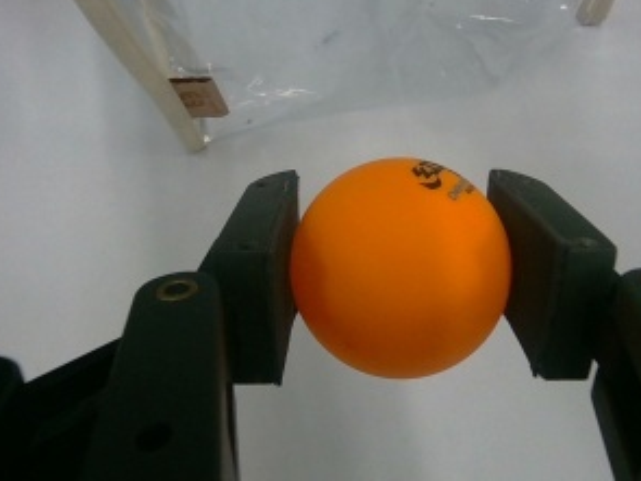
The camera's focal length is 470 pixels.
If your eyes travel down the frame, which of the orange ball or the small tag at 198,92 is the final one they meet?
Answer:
the orange ball
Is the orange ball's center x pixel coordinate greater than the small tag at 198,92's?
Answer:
yes
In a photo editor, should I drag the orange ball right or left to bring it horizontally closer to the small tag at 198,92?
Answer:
left
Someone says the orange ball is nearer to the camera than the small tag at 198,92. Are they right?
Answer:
yes
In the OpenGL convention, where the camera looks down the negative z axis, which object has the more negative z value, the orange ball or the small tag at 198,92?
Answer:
the small tag
